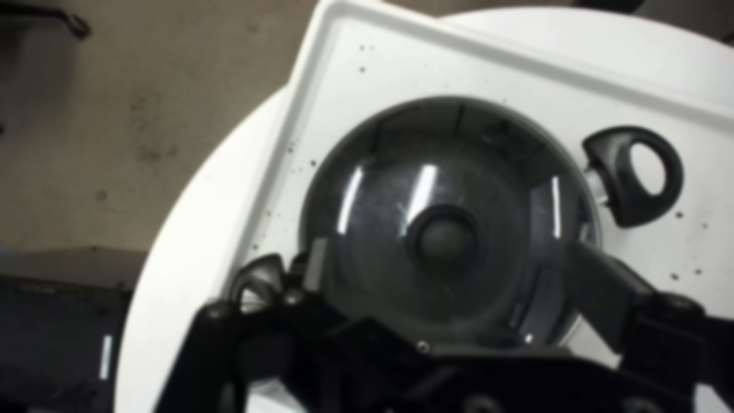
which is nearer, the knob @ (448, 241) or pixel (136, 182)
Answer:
the knob @ (448, 241)
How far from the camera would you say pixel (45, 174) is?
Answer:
about 132 centimetres
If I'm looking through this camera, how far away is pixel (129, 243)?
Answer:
about 128 centimetres
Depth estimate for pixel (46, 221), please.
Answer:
about 131 centimetres
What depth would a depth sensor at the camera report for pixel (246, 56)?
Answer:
about 127 centimetres
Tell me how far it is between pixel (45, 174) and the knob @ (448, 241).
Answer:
about 148 centimetres
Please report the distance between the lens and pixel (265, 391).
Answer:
about 46 centimetres
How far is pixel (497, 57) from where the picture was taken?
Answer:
about 45 centimetres
